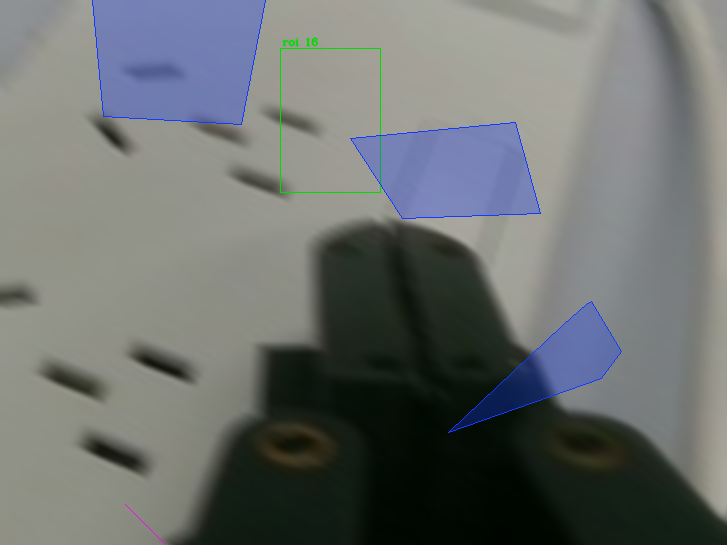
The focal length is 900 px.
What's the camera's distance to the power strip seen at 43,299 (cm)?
11.4
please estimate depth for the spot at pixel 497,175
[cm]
13.3
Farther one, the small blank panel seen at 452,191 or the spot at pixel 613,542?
small blank panel seen at 452,191
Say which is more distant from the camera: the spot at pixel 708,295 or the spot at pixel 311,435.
spot at pixel 708,295
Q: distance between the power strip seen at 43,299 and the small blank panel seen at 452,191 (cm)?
5.9
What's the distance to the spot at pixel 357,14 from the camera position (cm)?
14.9
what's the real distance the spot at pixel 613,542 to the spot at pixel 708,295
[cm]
7.5
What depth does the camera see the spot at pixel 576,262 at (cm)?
15.9
